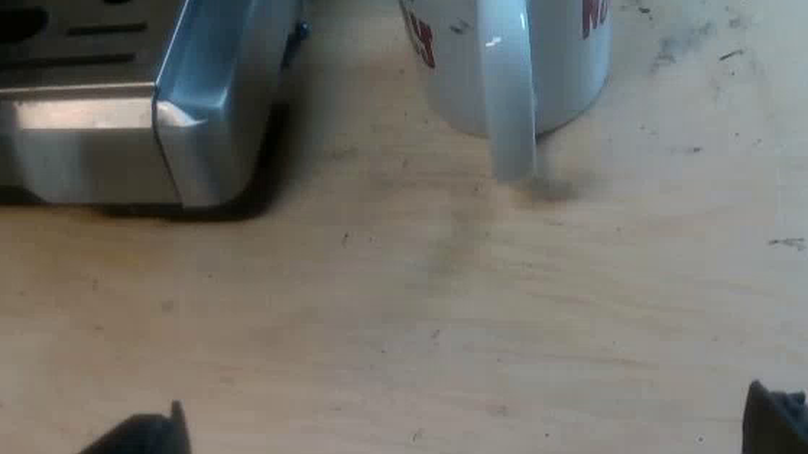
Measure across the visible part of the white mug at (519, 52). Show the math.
Real size ≈ 7.8 cm
Edges: (415, 52), (610, 52)
Apparent size = 610 - 415 = 195 px
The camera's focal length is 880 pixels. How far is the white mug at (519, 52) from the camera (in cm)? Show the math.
Depth = focal length · real size / apparent size = 880 · 7.8 / 195 = 35.2 cm
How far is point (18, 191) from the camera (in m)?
0.384
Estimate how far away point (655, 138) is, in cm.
34.8
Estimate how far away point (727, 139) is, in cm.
34.2
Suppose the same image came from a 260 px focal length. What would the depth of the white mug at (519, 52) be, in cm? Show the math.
Depth = focal length · real size / apparent size = 260 · 7.8 / 195 = 10.4 cm
